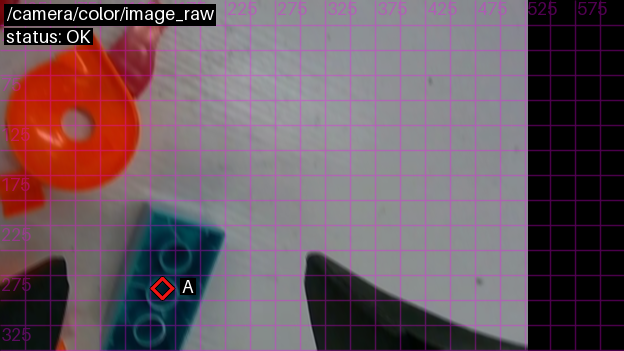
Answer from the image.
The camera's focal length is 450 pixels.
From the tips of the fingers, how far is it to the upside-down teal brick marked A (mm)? approximately 43 mm
